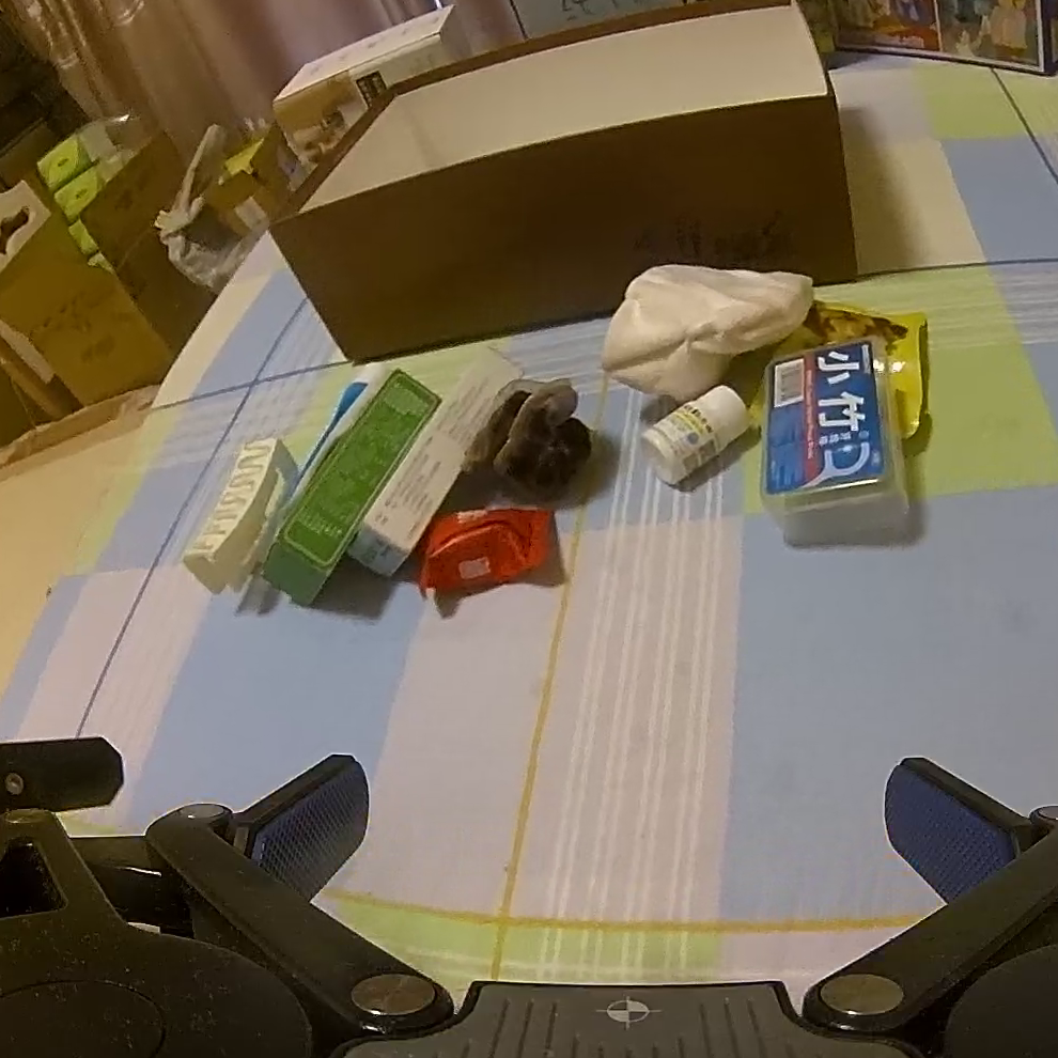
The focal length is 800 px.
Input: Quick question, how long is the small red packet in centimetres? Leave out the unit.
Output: 5.7
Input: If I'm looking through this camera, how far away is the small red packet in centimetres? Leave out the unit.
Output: 34.9
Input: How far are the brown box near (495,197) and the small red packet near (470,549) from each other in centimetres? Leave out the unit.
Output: 20.7
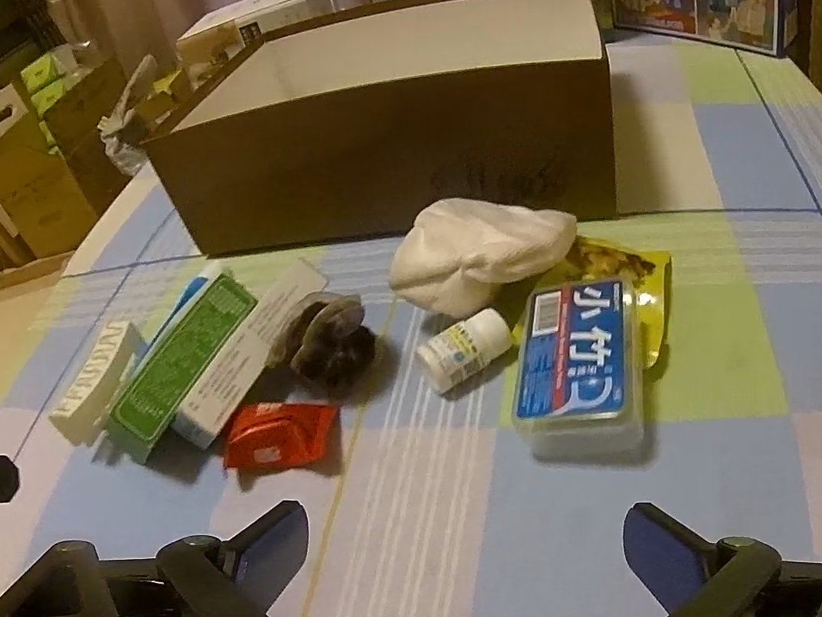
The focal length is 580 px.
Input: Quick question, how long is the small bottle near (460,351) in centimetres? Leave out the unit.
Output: 5.0
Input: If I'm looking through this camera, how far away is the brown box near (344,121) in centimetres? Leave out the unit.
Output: 34.5
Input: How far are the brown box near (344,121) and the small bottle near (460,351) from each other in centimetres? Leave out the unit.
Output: 17.7
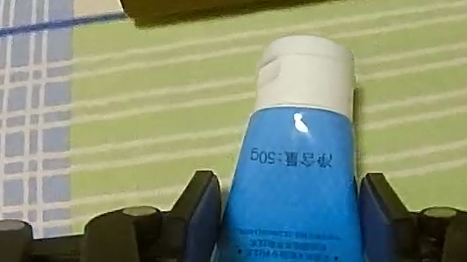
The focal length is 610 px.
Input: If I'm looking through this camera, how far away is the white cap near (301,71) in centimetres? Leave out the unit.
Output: 16.0
